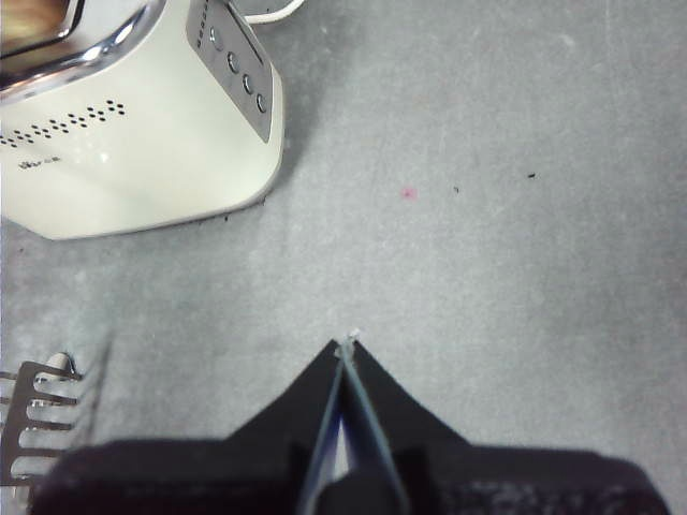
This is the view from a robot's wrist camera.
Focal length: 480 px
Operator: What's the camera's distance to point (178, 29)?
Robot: Roughly 27.8 centimetres from the viewpoint.
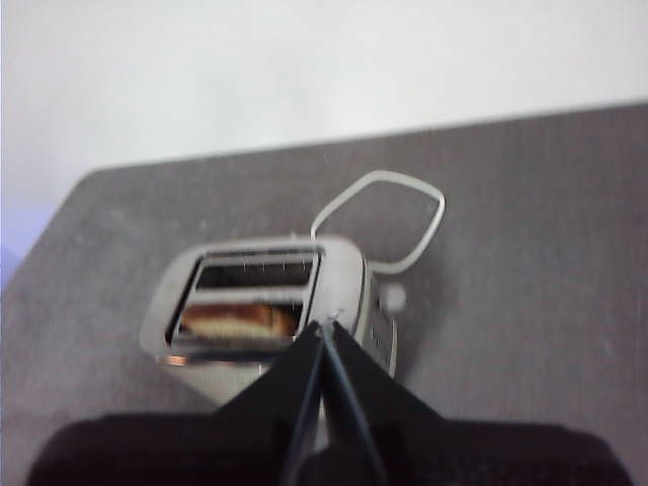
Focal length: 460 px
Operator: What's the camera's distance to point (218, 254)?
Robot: Roughly 53.4 centimetres from the viewpoint.
